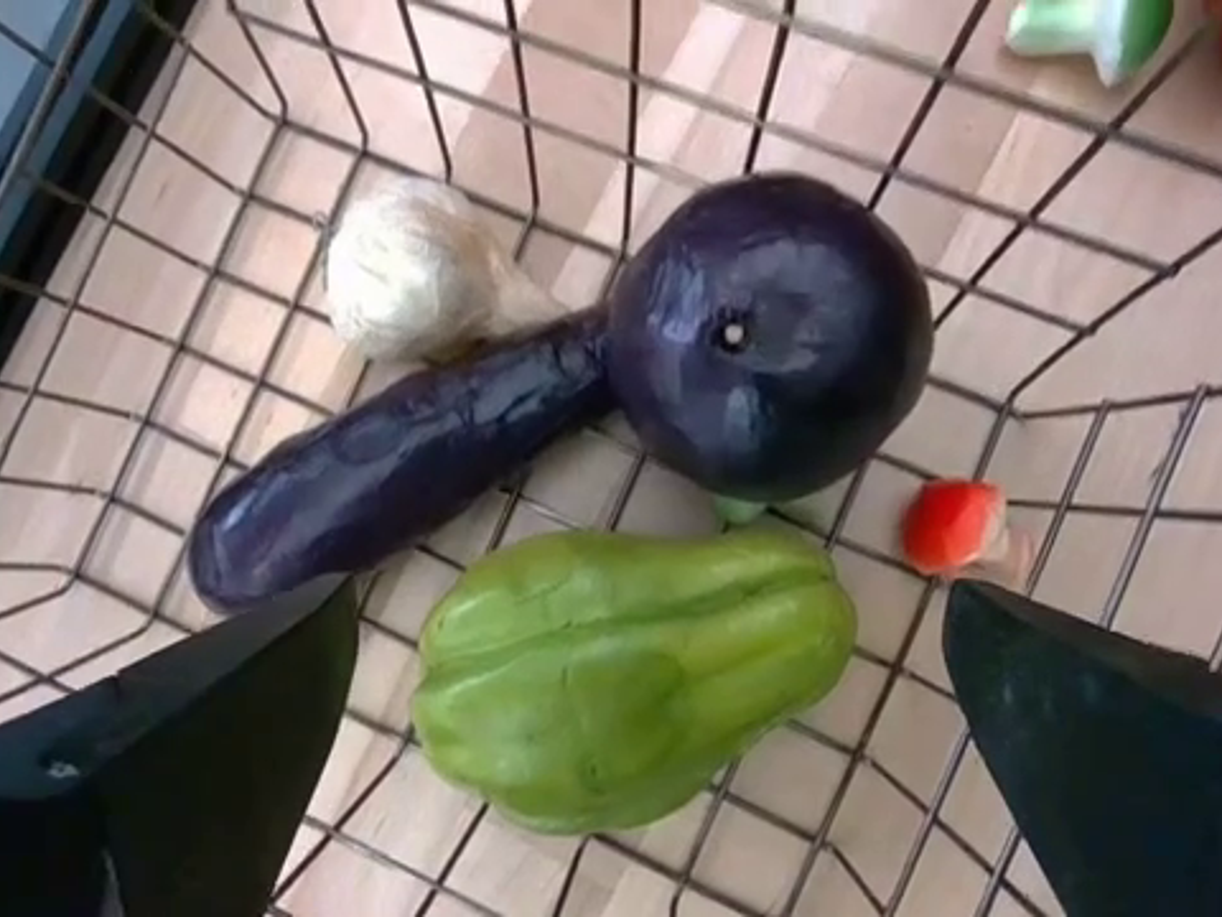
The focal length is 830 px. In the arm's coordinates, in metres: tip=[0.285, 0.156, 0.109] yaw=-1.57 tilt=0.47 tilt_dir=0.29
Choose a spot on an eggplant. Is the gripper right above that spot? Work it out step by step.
Eggplant: pixel (767, 327)
Spot straight below the gripper: (681, 586)
Gap right in the picture ≈ 0.018 m
Gap up in the picture ≈ 0.050 m
Picture right, in the arm's axes = (cos(yaw), sin(yaw)) = (cos(-1.57), sin(-1.57)) = (0.001, -1.000)
Picture up, in the arm's axes = (-sin(yaw), cos(yaw)) = (1.000, 0.001)
Move = gap right × picture right + gap up × picture up = 0.018 × (0.001, -1.000) + 0.050 × (1.000, 0.001) = (0.050, -0.018) m
Target = tip + move = (0.285, 0.156) + (0.050, -0.018) = (0.335, 0.138) m
Distance to move = √(0.050² + (-0.018)²) = 0.053 m
Lined up (within 0.02 m)? 0.053 ≥ 0.02, so no
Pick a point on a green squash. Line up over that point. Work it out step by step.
Green squash: pixel (625, 650)
Spot straight below the gripper: (681, 586)
Gap right in the picture ≈ -0.012 m
Gap up in the picture ≈ -0.013 m
Picture right, in the arm's axes = (cos(yaw), sin(yaw)) = (cos(-1.57), sin(-1.57)) = (0.001, -1.000)
Picture up, in the arm's axes = (-sin(yaw), cos(yaw)) = (1.000, 0.001)
Move = gap right × picture right + gap up × picture up = -0.012 × (0.001, -1.000) + (-0.013) × (1.000, 0.001) = (-0.013, 0.012) m
Target = tip + move = (0.285, 0.156) + (-0.013, 0.012) = (0.272, 0.168) m
Distance to move = √((-0.013)² + 0.012²) = 0.018 m
Lined up before the move (within 0.02 m)? 0.018 < 0.02, so yes
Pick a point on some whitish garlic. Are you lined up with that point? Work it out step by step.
Whitish garlic: pixel (428, 289)
Spot straight below the gripper: (681, 586)
Gap right in the picture ≈ -0.061 m
Gap up in the picture ≈ 0.072 m
Picture right, in the arm's axes = (cos(yaw), sin(yaw)) = (cos(-1.57), sin(-1.57)) = (0.001, -1.000)
Picture up, in the arm's axes = (-sin(yaw), cos(yaw)) = (1.000, 0.001)
Move = gap right × picture right + gap up × picture up = -0.061 × (0.001, -1.000) + 0.072 × (1.000, 0.001) = (0.072, 0.061) m
Target = tip + move = (0.285, 0.156) + (0.072, 0.061) = (0.357, 0.217) m
Distance to move = √(0.072² + 0.061²) = 0.094 m
Lined up (within 0.02 m)? 0.094 ≥ 0.02, so no
